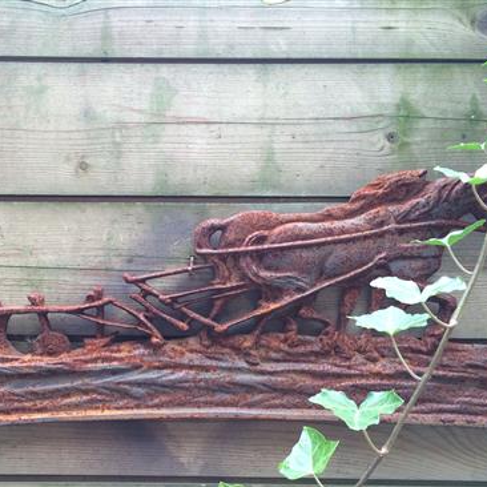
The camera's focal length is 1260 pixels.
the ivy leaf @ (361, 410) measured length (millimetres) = 60
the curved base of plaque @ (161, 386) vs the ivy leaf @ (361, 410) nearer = ivy leaf
